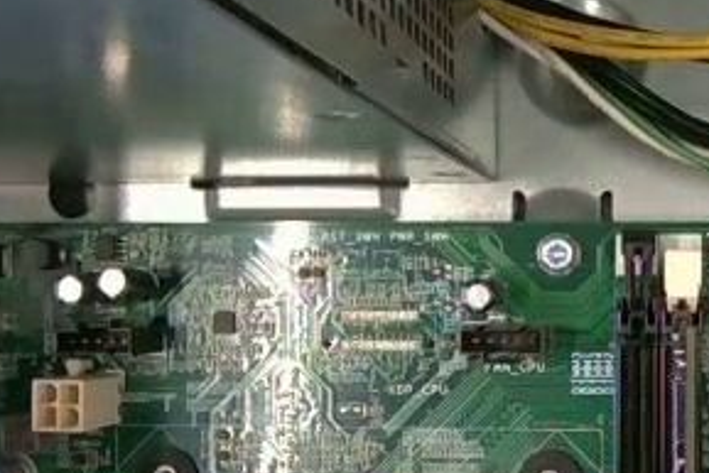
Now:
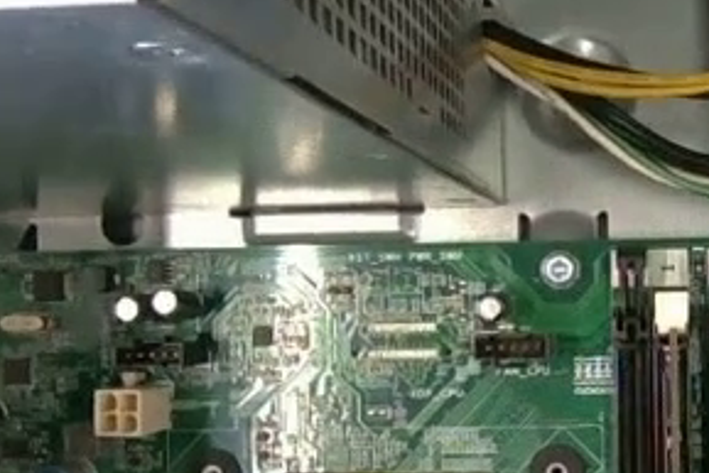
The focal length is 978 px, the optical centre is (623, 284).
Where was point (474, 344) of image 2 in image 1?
[460, 336]
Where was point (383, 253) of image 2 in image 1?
[361, 232]
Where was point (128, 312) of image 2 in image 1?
[72, 292]
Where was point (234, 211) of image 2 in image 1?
[196, 182]
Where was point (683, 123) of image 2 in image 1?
[698, 94]
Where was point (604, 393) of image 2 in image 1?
[605, 393]
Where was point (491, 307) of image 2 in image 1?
[480, 295]
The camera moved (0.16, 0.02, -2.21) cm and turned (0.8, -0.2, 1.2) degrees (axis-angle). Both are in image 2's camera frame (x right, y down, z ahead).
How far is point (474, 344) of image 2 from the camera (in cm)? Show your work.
Same point in image 1: (460, 336)
Lens distortion: small
Without the rotation = (460, 336) rotated by (-0.8, 0.2, -1.2) degrees = (465, 353)
Parallax in x = 465 - 474 = -9 px, too small to triangulate
Depth by eye ≈ 20.7 cm
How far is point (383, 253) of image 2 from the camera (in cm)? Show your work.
Same point in image 1: (361, 232)
Lens distortion: small
Without the rotation = (361, 232) rotated by (-0.8, 0.2, -1.2) degrees = (364, 251)
Parallax in x = 364 - 383 = -19 px
Pixels from centre = 364 - 623 = -259 px
Depth = (focal length × move right - pixels from centre × move ahead) / parallax = (978 × 0.16 - (-259) × (-2.21)) / (-19) = (156.48 - 572.39) / (-19) = -415.91 / (-19) = 21.9 cm
